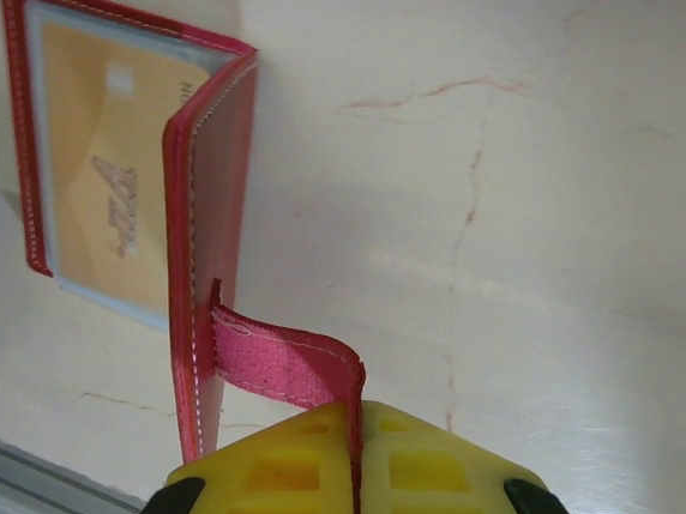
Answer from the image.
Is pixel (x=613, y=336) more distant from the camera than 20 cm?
nope
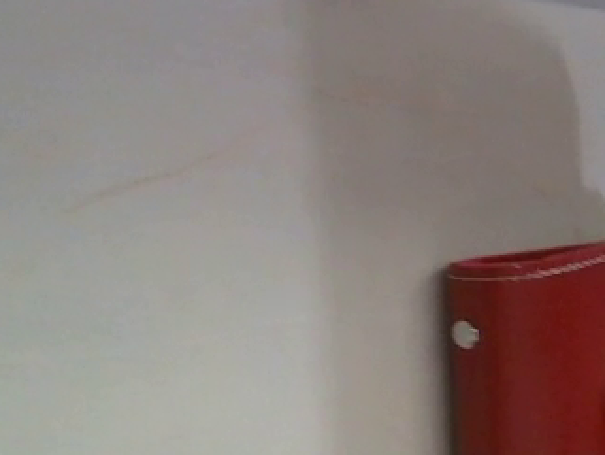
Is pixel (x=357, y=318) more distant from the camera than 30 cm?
nope
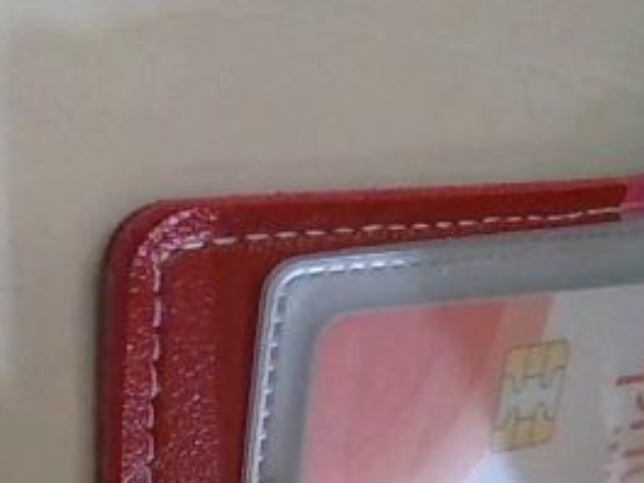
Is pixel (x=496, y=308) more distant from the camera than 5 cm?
yep
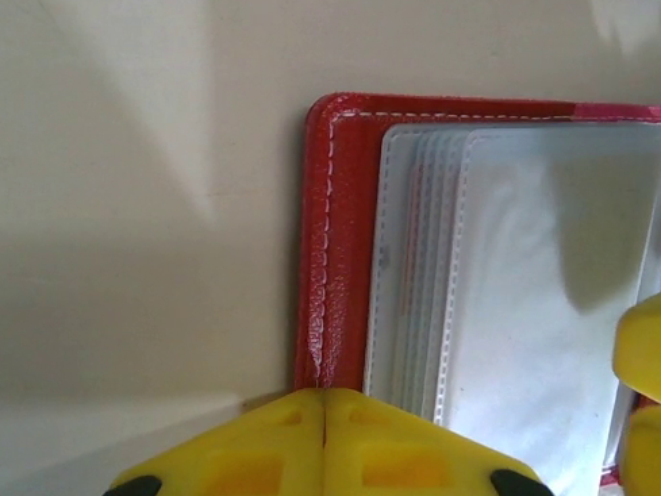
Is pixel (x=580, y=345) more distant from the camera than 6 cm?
yep
